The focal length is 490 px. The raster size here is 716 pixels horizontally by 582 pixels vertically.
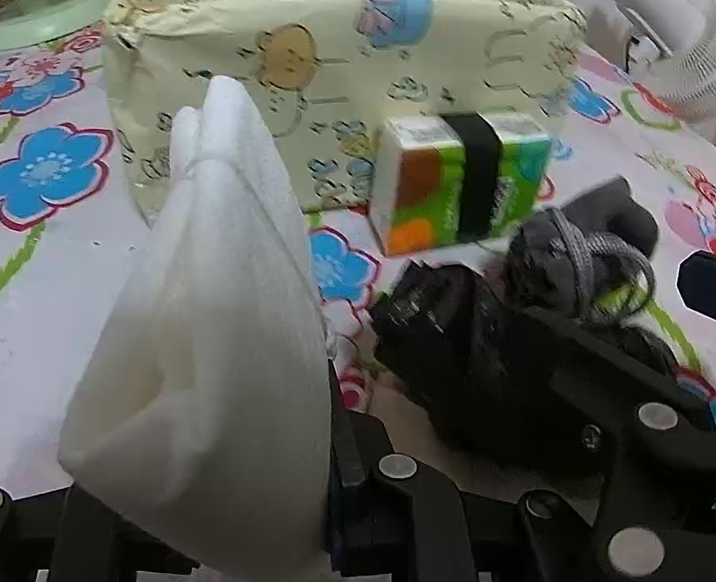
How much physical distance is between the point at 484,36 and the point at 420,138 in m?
0.049

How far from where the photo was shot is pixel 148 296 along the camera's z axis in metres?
0.057

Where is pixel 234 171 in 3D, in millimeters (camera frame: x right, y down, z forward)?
(-19, -19, 74)

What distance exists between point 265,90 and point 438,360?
0.106m

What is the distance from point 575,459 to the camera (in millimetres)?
135

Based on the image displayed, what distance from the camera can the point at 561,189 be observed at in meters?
0.249

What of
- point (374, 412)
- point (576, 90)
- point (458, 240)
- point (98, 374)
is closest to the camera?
point (98, 374)

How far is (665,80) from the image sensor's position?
637 millimetres

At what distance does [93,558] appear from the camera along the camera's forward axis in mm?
52

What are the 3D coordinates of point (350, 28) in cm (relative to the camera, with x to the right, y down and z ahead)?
(0.0, -8.7, 14.9)

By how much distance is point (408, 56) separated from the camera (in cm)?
16.5

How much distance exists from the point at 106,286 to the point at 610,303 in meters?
0.192

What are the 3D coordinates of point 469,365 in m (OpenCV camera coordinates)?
(0.030, 0.020, 0.131)

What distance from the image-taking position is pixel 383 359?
0.143 meters

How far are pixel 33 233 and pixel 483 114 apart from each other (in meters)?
0.211

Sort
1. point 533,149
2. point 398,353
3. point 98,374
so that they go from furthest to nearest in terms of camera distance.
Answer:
point 533,149
point 398,353
point 98,374

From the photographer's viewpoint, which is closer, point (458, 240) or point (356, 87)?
point (356, 87)

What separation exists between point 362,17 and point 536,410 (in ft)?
0.437

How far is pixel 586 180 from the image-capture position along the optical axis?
0.844 ft

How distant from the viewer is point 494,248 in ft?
0.700

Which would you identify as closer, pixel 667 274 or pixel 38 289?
pixel 38 289

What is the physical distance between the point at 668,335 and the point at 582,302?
0.232 ft

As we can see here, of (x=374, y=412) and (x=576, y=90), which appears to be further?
(x=576, y=90)
